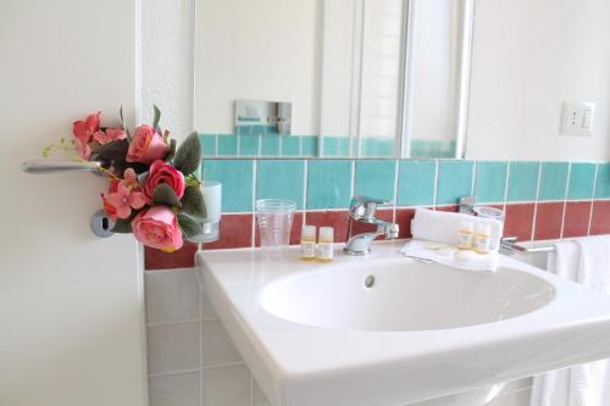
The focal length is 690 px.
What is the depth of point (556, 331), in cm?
94.1
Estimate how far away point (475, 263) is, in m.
1.195
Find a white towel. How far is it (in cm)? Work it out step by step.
Pixel: (450, 256)
Edges: (401, 249), (497, 265)
Size in pixels = √((497 − 401)² + (265 − 249)²) = 97 px
Physical size ≈ 17.1 cm
Distance = focal length × physical size ÷ size in pixels = 690 × 17.1 ÷ 97 = 121.6 cm
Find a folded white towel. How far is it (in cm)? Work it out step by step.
Pixel: (449, 227)
Edges: (411, 223), (502, 232)
Size in pixels = √((502 − 411)² + (232 − 223)²) = 91 px
Physical size ≈ 17.1 cm
Distance = focal length × physical size ÷ size in pixels = 690 × 17.1 ÷ 91 = 129.7 cm
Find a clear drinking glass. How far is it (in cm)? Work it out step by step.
Pixel: (275, 224)
Edges: (273, 255), (275, 199)
Size in pixels = √((275 − 273)² + (255 − 199)²) = 56 px
Physical size ≈ 9.7 cm
Distance = focal length × physical size ÷ size in pixels = 690 × 9.7 ÷ 56 = 119.5 cm
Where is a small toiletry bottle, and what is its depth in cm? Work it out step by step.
Pixel: (326, 244)
Edges: (325, 261), (327, 227)
Size in pixels = √((327 − 325)² + (261 − 227)²) = 34 px
Physical size ≈ 5.9 cm
Distance = focal length × physical size ÷ size in pixels = 690 × 5.9 ÷ 34 = 119.7 cm
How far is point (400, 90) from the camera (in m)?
1.338
